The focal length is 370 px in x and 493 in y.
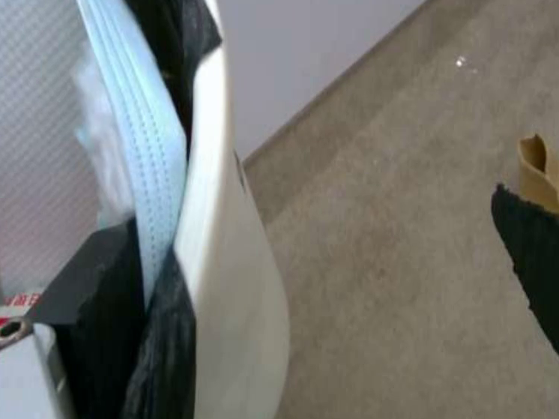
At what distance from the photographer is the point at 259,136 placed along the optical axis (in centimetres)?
76.8

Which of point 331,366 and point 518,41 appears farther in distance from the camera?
point 518,41

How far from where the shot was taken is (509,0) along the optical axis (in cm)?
86.6

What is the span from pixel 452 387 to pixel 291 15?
0.571m

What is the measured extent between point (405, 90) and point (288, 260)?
15.96 inches

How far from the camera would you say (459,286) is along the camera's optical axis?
0.488 metres

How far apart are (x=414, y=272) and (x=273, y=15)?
1.456 feet

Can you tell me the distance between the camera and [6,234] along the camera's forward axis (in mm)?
237

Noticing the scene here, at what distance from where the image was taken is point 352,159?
2.280 feet

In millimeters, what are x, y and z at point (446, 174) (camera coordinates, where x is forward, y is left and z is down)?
(606, -289, -46)

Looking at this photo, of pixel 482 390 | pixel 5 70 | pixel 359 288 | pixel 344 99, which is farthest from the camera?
pixel 344 99

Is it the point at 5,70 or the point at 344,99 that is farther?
the point at 344,99

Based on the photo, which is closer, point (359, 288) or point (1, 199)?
point (1, 199)

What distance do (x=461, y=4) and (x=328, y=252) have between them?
0.700 meters

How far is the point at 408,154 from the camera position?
0.662 metres

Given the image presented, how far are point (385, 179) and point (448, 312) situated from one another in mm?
225

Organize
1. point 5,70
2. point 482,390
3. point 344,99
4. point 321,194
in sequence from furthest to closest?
point 344,99, point 321,194, point 482,390, point 5,70

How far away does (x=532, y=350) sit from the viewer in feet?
1.357

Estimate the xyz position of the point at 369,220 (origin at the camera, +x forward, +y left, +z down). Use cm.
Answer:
(60.0, -15.1, 1.4)

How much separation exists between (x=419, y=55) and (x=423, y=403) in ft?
2.084

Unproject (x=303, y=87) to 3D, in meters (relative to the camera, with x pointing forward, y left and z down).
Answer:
(0.796, -0.055, -0.201)

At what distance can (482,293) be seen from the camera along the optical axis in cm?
47.2

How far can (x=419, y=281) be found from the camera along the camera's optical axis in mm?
512
